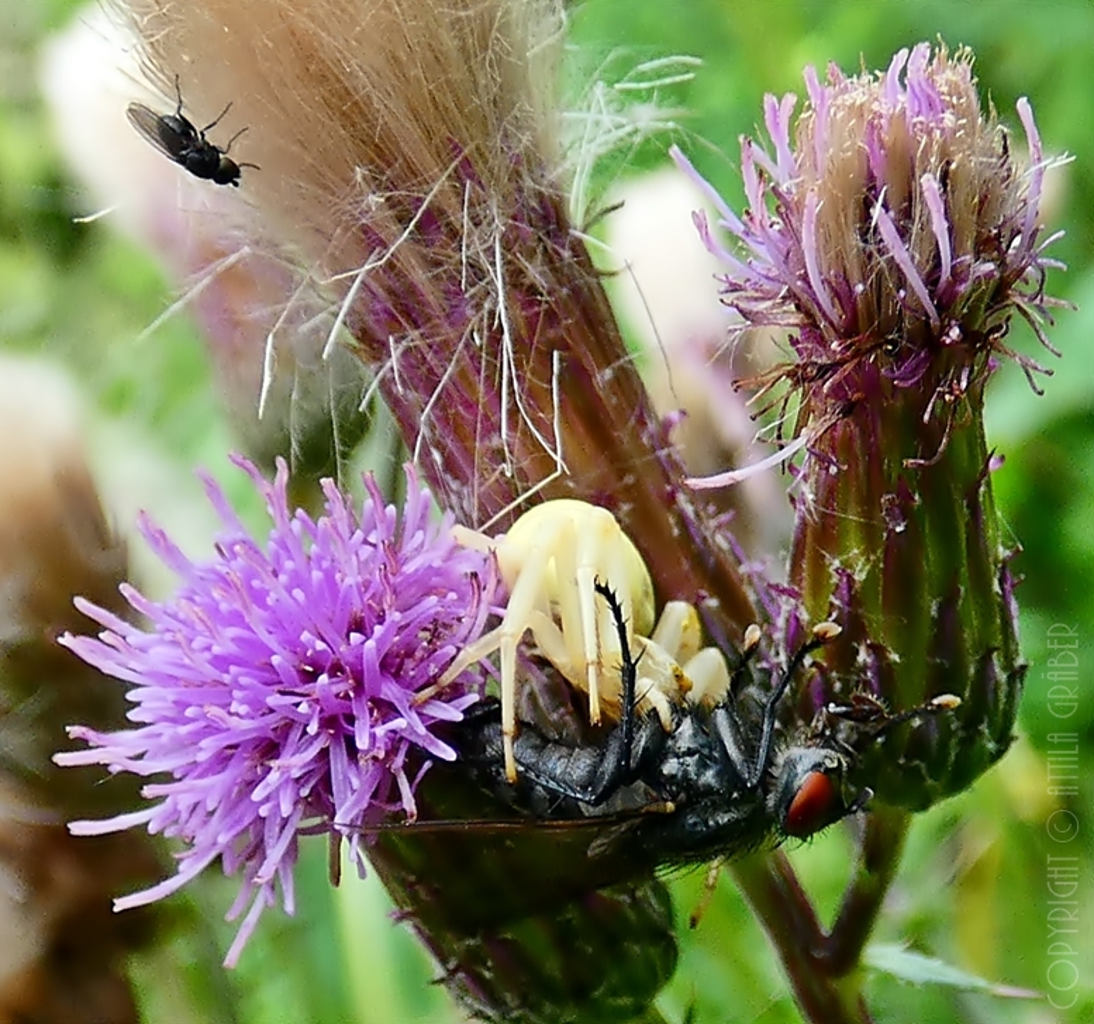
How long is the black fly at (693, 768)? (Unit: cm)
1.1cm.

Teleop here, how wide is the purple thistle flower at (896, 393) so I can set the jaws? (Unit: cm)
0.9cm.

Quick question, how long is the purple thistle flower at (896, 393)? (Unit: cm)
1.8cm.

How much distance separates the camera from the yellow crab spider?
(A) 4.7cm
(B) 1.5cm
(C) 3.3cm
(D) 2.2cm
A

